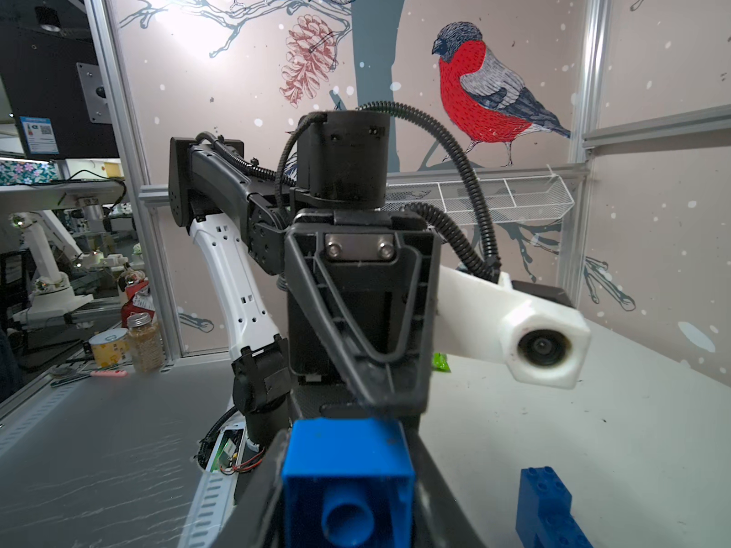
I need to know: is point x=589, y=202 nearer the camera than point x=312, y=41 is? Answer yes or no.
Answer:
No
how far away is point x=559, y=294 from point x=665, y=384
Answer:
The real-world distance between point x=665, y=384 and point x=559, y=294 is approximately 60.5 cm.
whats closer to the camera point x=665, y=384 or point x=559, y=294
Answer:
Comparing point x=665, y=384 and point x=559, y=294, the smaller distance from the camera belongs to point x=559, y=294.
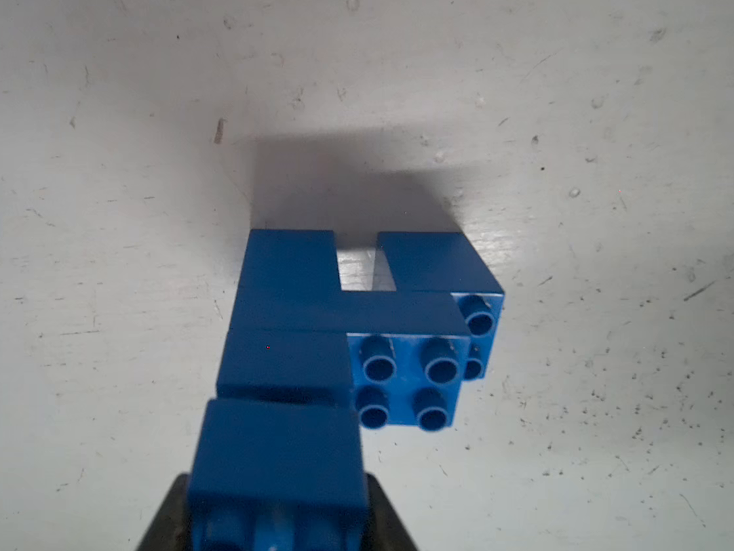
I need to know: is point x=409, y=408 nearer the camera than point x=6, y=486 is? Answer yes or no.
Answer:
Yes
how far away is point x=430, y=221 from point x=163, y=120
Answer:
The real-world distance between point x=163, y=120 and point x=430, y=221 is approximately 10.0 cm.
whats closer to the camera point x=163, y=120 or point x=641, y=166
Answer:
Comparing point x=163, y=120 and point x=641, y=166, the smaller distance from the camera belongs to point x=163, y=120.
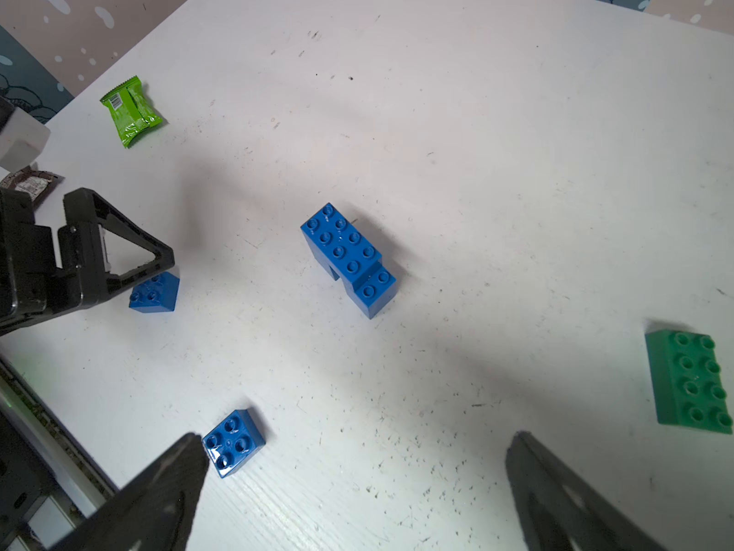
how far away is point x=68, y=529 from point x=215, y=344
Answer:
The real-world distance between point x=215, y=344 and point x=68, y=529 is approximately 16.3 cm.
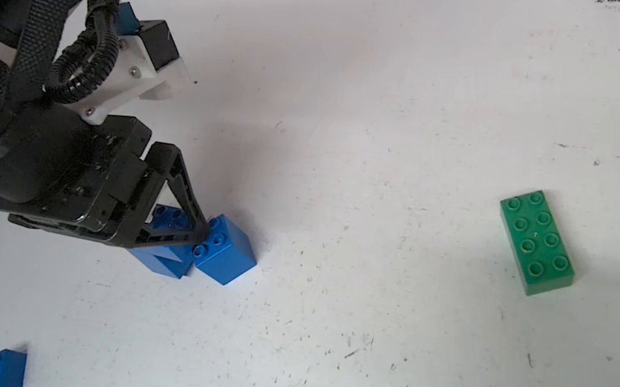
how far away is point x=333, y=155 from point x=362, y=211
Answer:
The real-world distance between point x=362, y=211 and point x=333, y=155 is approximately 6.8 cm.
